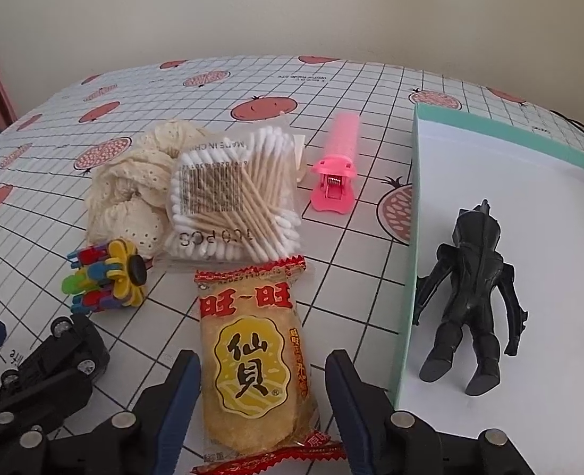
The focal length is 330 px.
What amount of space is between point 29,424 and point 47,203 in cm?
24.3

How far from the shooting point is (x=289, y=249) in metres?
0.164

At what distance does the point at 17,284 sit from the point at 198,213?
16.3 centimetres

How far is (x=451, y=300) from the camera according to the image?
130mm

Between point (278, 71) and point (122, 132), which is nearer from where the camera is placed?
point (122, 132)

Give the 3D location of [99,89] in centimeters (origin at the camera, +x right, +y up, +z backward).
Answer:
(-37.0, 30.8, -52.3)

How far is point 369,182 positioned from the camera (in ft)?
0.728

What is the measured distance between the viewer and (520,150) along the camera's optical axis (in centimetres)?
23.3

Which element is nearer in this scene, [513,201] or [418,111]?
[513,201]

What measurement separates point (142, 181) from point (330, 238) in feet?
0.375

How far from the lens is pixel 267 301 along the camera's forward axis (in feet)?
0.442

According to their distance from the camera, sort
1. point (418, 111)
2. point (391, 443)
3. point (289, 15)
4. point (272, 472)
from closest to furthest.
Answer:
1. point (391, 443)
2. point (272, 472)
3. point (418, 111)
4. point (289, 15)

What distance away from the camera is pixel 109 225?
0.172 meters

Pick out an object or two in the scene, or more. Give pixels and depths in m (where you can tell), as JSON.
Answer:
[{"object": "cream lace scrunchie", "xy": [128, 184]}, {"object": "pink clip", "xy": [335, 168], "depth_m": 0.191}, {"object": "teal box", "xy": [539, 251], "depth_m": 0.166}, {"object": "colourful block toy", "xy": [107, 280], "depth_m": 0.140}]

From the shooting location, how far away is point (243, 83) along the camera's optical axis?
392 millimetres

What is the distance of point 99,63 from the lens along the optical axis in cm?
67.1

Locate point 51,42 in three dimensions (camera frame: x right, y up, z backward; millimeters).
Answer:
(-705, 632, -667)

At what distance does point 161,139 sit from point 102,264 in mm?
102
